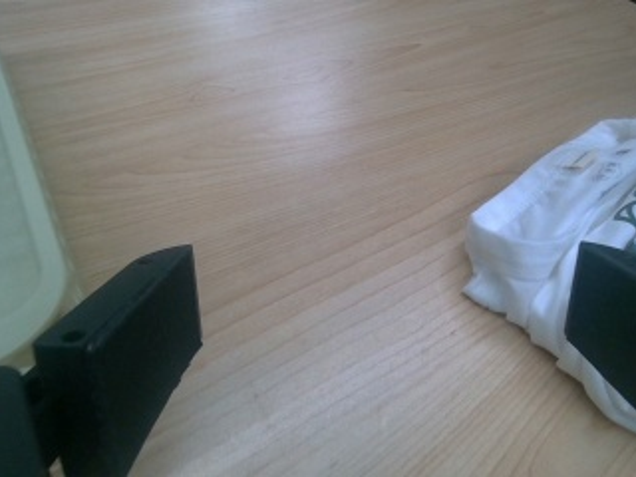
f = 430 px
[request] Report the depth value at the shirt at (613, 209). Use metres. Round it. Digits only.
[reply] 0.19
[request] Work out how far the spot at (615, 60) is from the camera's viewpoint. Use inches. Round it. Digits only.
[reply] 15
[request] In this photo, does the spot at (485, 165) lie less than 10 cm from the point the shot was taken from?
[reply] No
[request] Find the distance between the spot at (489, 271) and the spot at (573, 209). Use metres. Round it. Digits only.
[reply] 0.05
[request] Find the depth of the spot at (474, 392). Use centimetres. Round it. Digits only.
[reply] 18
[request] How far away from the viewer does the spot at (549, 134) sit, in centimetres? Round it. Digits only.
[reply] 30
